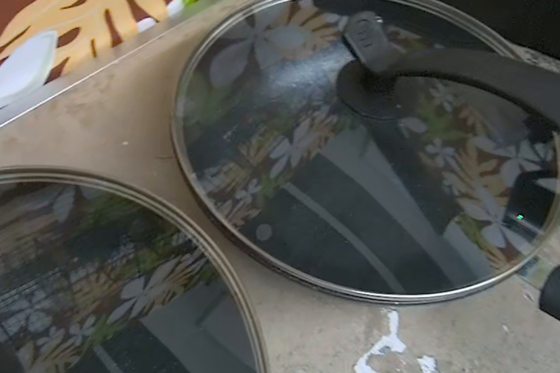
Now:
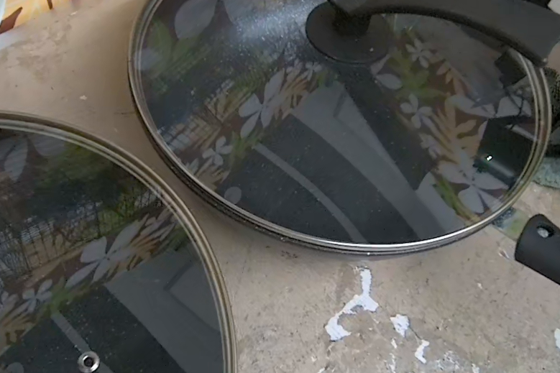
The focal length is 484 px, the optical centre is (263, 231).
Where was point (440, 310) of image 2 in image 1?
[466, 352]
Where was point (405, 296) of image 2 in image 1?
[431, 337]
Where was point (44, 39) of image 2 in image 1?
[90, 88]
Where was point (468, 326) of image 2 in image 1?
[493, 368]
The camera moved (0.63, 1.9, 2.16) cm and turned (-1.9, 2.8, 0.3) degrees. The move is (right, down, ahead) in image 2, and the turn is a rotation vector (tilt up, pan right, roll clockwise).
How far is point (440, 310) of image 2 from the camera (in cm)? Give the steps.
In image 1: (466, 352)
Lens distortion: small, but non-square pixels can throw off triangulation
Depth by eye ≈ 36.3 cm
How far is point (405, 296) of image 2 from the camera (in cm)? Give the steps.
In image 1: (431, 337)
Lens distortion: small, but non-square pixels can throw off triangulation
Depth by eye ≈ 36.6 cm
